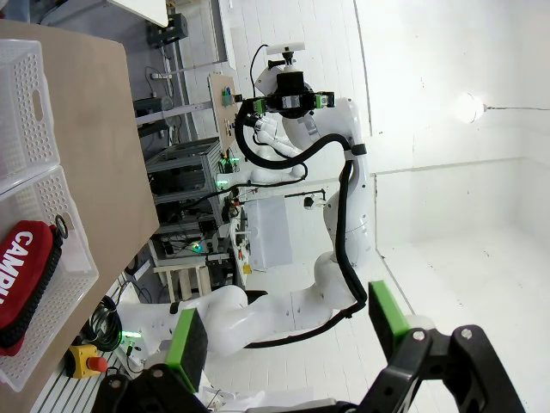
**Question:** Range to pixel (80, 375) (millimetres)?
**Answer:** About 541 millimetres.

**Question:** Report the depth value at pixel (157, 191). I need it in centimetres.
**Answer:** Approximately 269.6 centimetres.

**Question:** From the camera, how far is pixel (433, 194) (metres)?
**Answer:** 4.510 metres or so.

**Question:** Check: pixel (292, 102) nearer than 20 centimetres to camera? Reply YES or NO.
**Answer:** NO

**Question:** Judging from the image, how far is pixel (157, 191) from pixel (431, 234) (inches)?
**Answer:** Roughly 168.7 inches.

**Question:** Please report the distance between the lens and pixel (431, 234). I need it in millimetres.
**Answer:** 4793 millimetres, roughly.

